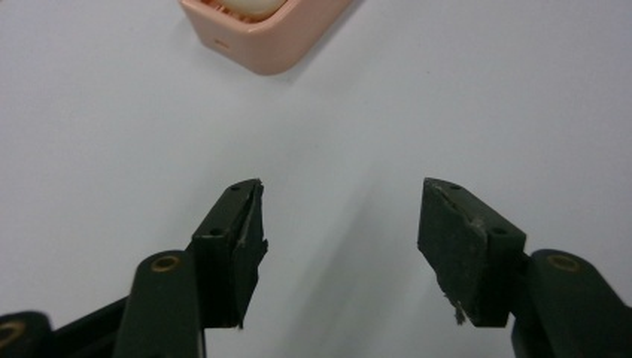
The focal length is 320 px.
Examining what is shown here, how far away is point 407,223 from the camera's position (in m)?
0.154

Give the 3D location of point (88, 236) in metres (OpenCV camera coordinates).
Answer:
(-0.130, 0.033, 0.183)

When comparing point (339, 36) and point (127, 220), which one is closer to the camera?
point (127, 220)

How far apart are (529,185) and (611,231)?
35 millimetres

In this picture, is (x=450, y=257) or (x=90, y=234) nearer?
(x=450, y=257)

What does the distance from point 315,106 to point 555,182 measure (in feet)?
0.413

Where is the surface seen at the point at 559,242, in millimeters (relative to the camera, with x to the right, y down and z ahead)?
(106, 27, 139)

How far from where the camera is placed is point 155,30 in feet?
0.788

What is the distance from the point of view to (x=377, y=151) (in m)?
0.170

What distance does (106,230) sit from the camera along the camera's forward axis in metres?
0.182

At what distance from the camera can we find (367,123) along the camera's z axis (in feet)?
0.583

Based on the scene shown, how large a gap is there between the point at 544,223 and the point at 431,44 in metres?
0.115

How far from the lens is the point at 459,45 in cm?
18.7

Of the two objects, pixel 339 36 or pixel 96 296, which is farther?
pixel 339 36

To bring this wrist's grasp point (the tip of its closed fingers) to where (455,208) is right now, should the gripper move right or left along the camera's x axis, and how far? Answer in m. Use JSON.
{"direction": "right", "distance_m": 0.026}

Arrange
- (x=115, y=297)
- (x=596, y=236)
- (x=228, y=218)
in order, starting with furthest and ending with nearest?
(x=115, y=297)
(x=596, y=236)
(x=228, y=218)

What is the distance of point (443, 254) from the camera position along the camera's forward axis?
8.8cm

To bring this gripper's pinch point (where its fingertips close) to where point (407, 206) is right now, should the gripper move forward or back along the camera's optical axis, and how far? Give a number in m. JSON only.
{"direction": "forward", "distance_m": 0.043}

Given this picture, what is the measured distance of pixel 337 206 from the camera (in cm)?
16.3

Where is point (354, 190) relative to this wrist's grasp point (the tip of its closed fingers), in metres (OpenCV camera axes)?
(0.010, -0.002, 0.051)

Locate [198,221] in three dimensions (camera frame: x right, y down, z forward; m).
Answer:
(-0.063, 0.023, 0.173)

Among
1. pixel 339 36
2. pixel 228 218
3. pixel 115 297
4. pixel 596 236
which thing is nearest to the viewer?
pixel 228 218

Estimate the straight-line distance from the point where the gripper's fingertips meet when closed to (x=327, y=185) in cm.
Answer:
5.5

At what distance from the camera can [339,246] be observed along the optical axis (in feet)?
0.510

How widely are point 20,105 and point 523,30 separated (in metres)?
0.342

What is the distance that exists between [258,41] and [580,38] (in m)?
0.177

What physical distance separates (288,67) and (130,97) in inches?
4.38
